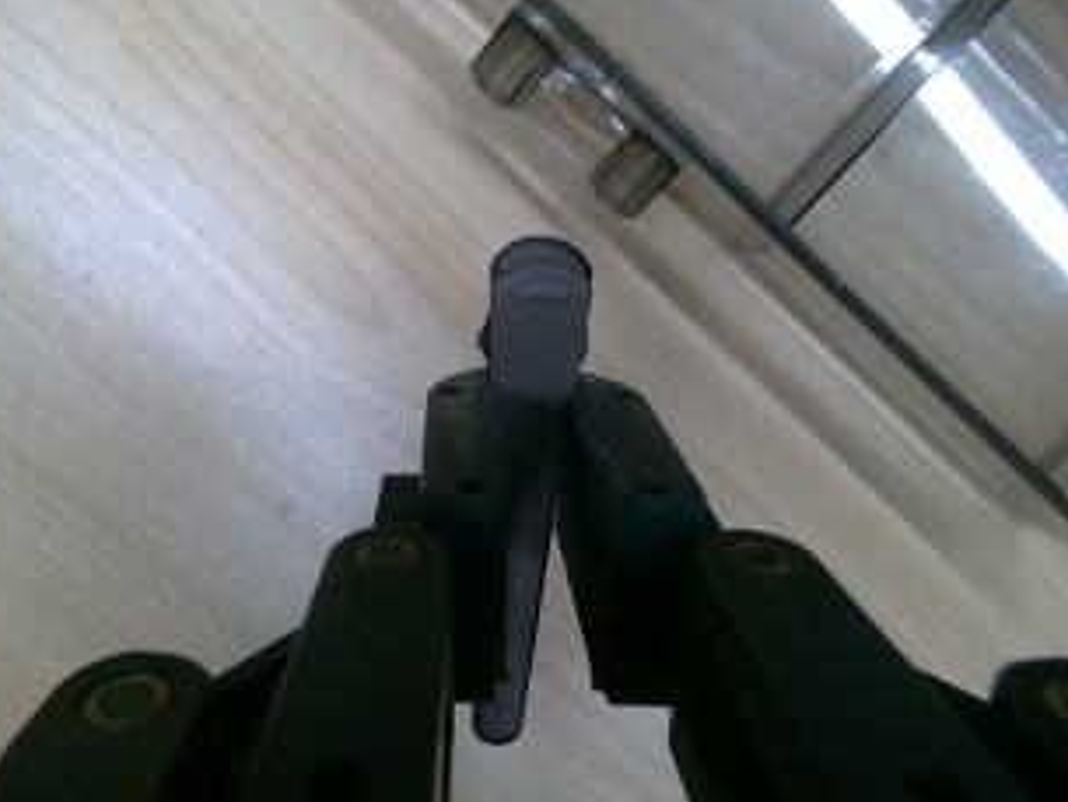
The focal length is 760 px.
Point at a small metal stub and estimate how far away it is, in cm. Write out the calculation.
Location: (512, 64)
Edges: (483, 91), (537, 36)
Size in the image = √((537 - 483)² + (91 - 36)²) = 77 px
Real size ≈ 1.1 cm
Depth = focal length × real size / size in the image = 760 × 1.1 / 77 = 10.9 cm
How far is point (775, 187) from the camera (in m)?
0.133
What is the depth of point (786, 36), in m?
0.127
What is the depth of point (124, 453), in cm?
14.6
